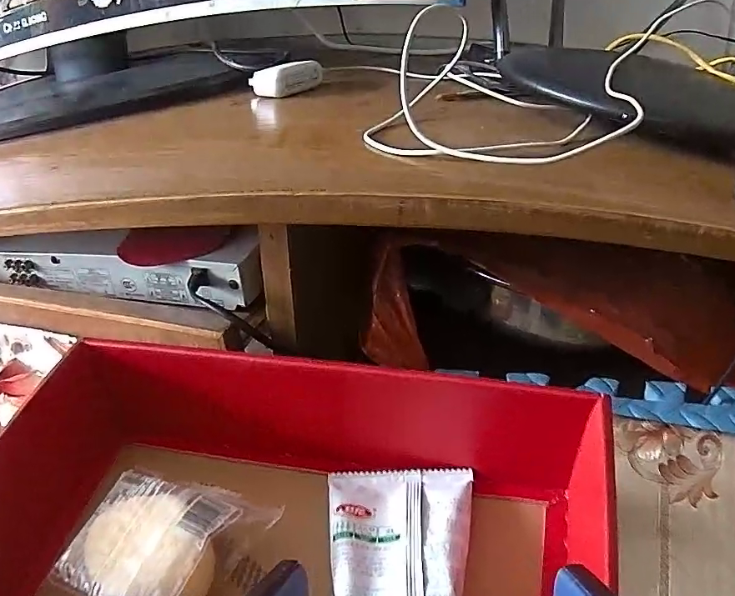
Input: I need to know which is nearer the camera, the spot at pixel column 542, row 169 or the spot at pixel column 662, row 514.
Output: The spot at pixel column 662, row 514.
Input: What's the camera depth reading for the spot at pixel column 20, row 342? Don't use digits.
Output: Forty-two centimetres.
Input: Which object, the spot at pixel column 563, row 499 or the spot at pixel column 656, row 102, has more distance to the camera?
Output: The spot at pixel column 656, row 102.
Input: distance from camera to the spot at pixel column 584, row 133? Don't use digits.
Output: Thirty-eight centimetres.
Input: Now find how far the spot at pixel column 563, row 499 is from the spot at pixel column 584, row 133. Don't use digits.
Output: Twenty-four centimetres.
Input: If you measured straight from the spot at pixel column 656, row 102 to the spot at pixel column 20, row 342 with a ruler, what would you get? Don't use digits.
Output: Forty-eight centimetres.
Input: Checking: how far is the spot at pixel column 188, row 315 from my camera right now? Don't use digits.
Output: Thirty-seven centimetres.
